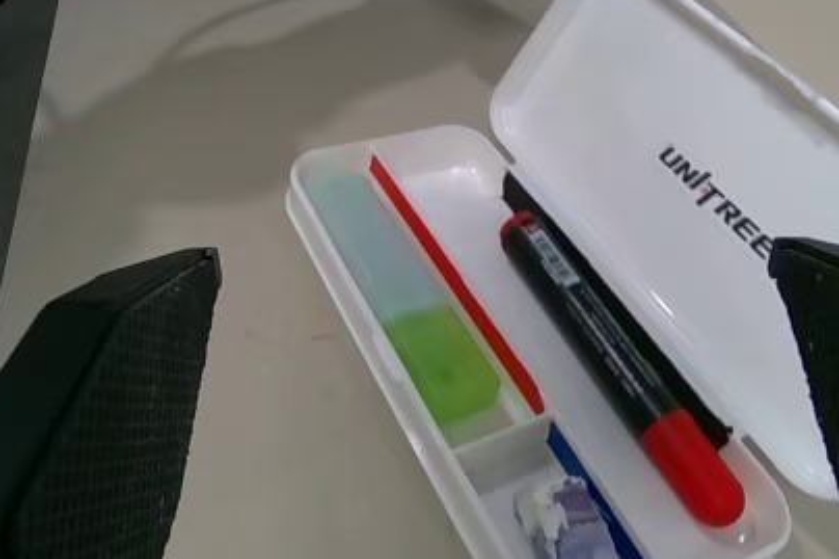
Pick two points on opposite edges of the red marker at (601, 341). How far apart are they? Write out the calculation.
Real size ~ 12.6 cm
Endpoints: (513, 217), (732, 523)
Size in pixels = sqrt((732 - 513)**2 + (523 - 217)**2) = 376 px
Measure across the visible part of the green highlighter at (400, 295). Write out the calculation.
Real size ~ 2.6 cm
Endpoints: (374, 311), (435, 275)
Size in pixels = sqrt((435 - 374)**2 + (311 - 275)**2) = 71 px
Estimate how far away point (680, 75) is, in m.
0.285
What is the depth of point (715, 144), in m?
0.270
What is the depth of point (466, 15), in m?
0.461
